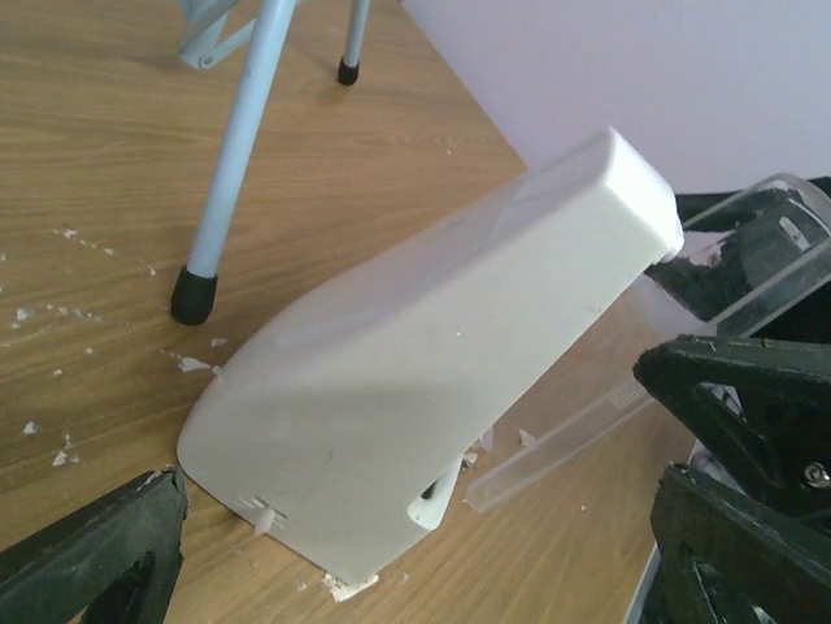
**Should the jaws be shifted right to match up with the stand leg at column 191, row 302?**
no

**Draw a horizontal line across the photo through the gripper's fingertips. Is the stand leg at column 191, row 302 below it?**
no

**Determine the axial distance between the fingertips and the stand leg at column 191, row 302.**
~14.8 centimetres

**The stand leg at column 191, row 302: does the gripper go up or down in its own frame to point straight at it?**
down

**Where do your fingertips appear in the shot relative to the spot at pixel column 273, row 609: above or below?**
above

